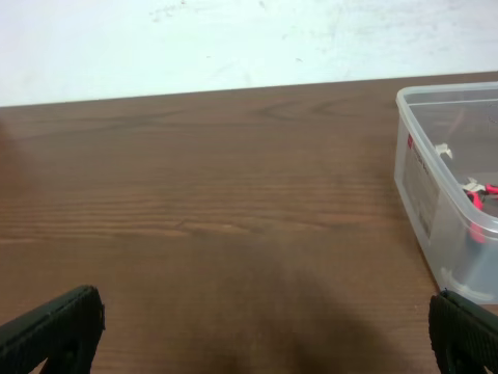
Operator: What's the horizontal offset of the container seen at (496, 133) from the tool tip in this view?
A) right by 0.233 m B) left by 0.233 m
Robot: A)
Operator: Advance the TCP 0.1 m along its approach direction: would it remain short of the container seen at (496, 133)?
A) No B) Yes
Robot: B)
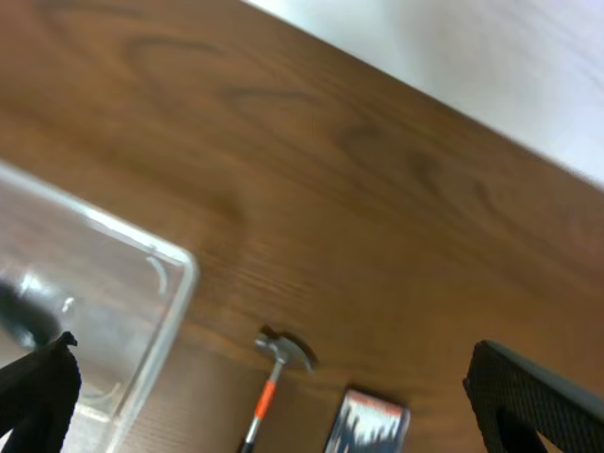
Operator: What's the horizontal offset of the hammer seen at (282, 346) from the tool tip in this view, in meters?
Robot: Right by 0.011 m
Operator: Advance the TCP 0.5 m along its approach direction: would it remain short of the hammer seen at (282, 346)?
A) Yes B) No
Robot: B)
